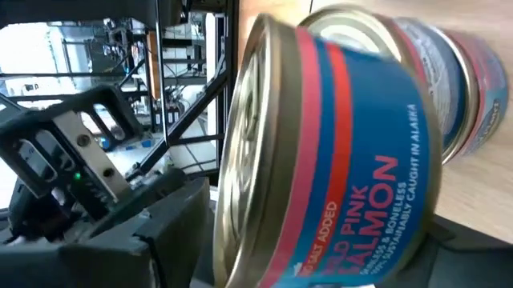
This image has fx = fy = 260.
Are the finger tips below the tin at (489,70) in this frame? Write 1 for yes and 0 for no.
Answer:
1
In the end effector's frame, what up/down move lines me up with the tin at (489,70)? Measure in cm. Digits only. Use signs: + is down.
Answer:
-4.5
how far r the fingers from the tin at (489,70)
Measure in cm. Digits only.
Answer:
11.6
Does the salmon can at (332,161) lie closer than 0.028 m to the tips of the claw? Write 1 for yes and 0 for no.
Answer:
0
